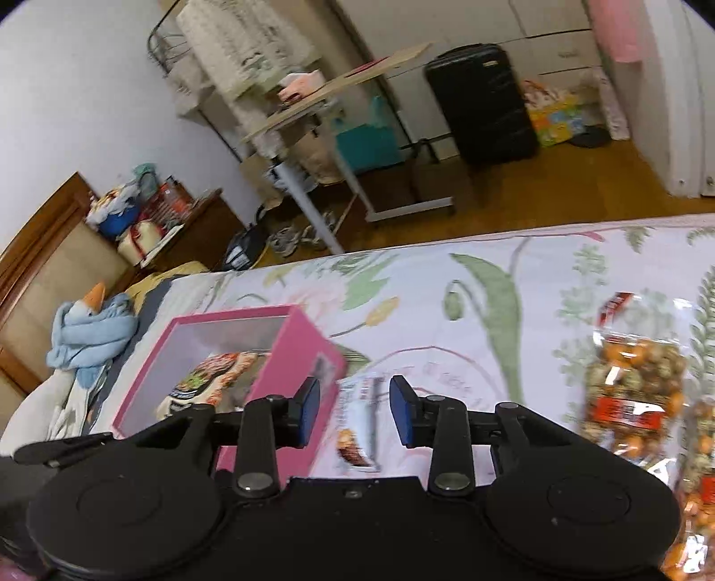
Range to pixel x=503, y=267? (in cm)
approximately 36.5 centimetres

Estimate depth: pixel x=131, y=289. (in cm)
approximately 111.4 centimetres

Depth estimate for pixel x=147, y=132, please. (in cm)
approximately 128.9 centimetres

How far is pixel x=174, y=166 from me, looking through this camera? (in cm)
approximately 144.7 centimetres

